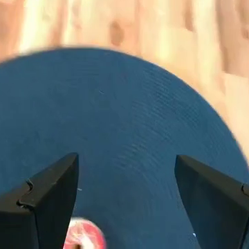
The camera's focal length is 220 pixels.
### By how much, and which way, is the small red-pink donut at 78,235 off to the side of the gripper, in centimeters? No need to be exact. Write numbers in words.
Left by four centimetres

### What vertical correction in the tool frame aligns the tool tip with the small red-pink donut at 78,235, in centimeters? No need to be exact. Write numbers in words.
Down by nine centimetres

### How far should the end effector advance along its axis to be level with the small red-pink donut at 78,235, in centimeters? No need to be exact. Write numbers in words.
Five centimetres

